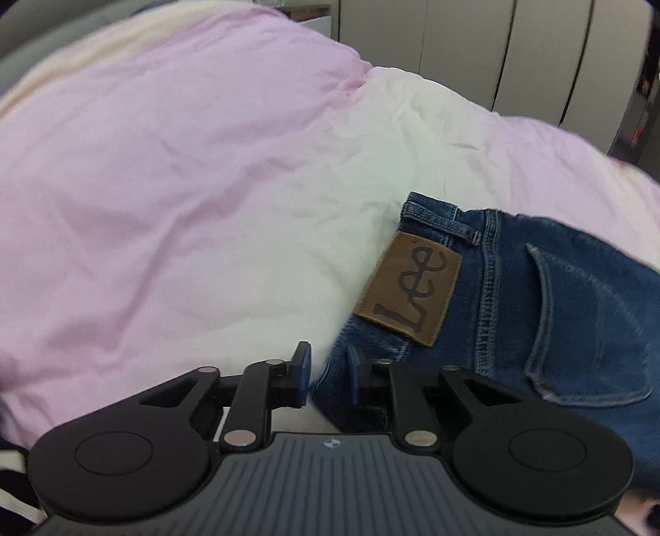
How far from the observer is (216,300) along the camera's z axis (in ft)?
0.66

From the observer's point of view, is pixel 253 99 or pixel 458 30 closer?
pixel 253 99

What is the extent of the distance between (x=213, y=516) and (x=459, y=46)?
1.69m

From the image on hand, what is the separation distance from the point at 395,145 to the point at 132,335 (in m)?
0.34

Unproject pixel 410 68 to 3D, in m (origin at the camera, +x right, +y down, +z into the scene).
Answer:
(0.394, -1.045, 1.265)

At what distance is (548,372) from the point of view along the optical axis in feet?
0.51

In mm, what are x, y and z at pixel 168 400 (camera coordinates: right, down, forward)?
(-48, 37, 76)

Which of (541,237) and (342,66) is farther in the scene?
(342,66)

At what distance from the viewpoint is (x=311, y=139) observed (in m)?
0.32

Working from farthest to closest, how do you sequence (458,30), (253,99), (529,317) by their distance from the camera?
1. (458,30)
2. (253,99)
3. (529,317)

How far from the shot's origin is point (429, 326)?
6.53 inches

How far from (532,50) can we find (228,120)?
62.51 inches

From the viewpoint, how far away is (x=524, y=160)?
0.36 m

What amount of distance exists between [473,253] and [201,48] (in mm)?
490

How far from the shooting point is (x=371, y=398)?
0.10 metres

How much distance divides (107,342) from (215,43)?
47.4cm

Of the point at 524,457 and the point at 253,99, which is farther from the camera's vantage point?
the point at 253,99

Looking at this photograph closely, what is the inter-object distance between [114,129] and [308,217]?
22.8 centimetres

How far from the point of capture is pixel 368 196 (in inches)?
10.90

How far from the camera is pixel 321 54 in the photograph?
17.14 inches

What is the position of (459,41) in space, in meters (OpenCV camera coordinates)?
(0.615, -1.130, 1.069)

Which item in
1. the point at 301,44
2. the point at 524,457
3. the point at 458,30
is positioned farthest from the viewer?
the point at 458,30

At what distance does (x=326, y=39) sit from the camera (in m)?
0.48
